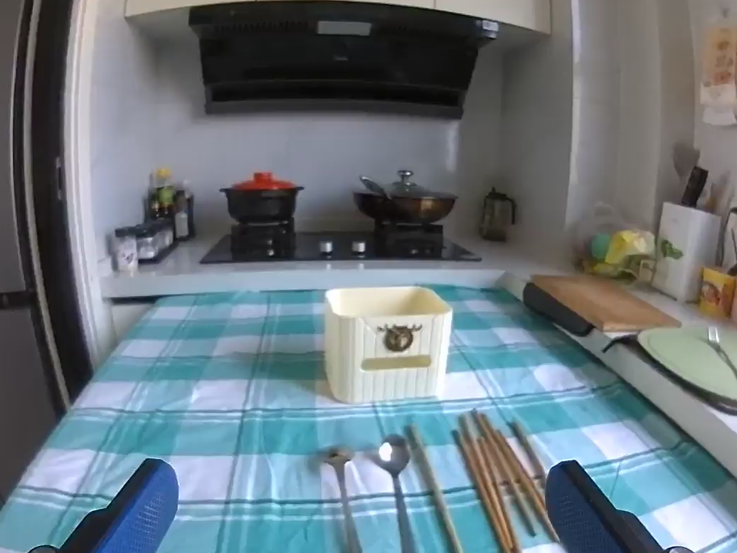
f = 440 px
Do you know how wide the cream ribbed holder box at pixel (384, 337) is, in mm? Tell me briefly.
168 mm
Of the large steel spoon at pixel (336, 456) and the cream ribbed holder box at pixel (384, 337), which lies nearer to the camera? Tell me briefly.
The large steel spoon, it seems.
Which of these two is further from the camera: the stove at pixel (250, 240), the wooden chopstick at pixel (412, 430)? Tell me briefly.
I'd go with the stove.
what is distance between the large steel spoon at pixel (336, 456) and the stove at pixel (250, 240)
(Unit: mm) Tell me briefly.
Best guess: 887 mm.
